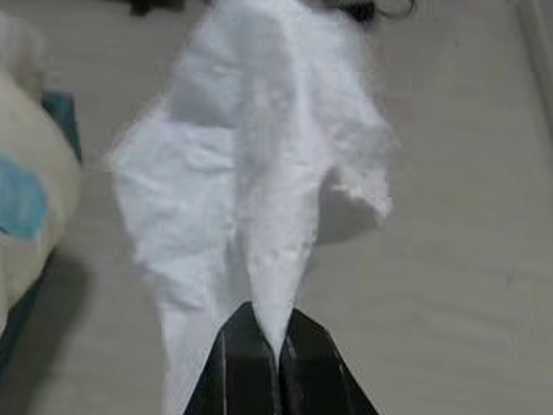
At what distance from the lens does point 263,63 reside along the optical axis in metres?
0.123

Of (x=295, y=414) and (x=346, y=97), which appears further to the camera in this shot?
(x=346, y=97)

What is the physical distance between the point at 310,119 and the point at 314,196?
1.5 cm

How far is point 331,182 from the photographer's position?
116 millimetres

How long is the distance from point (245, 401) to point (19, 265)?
1.882 feet

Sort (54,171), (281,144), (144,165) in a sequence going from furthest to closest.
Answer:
1. (54,171)
2. (144,165)
3. (281,144)

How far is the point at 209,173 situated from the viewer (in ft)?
0.451

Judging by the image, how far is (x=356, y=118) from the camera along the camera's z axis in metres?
0.120

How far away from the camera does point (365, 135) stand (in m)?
0.121

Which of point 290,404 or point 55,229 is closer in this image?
point 290,404

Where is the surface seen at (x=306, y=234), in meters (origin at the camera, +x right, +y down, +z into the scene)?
(0.005, 0.004, 0.101)

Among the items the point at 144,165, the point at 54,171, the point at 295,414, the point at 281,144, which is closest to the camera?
the point at 295,414

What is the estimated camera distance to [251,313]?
9.4 cm

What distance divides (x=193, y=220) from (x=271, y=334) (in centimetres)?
5.5

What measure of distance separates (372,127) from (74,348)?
2.922ft

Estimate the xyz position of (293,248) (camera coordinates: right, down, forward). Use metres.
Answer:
(0.003, 0.006, 0.099)

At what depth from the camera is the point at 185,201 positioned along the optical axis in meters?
0.140

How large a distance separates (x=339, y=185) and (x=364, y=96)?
19 millimetres

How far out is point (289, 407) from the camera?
0.077 metres

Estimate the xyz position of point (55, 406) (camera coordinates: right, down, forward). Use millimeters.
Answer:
(-315, 284, 863)

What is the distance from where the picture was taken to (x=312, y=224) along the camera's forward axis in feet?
0.337

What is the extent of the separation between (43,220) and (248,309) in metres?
0.576

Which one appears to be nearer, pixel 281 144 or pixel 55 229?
pixel 281 144
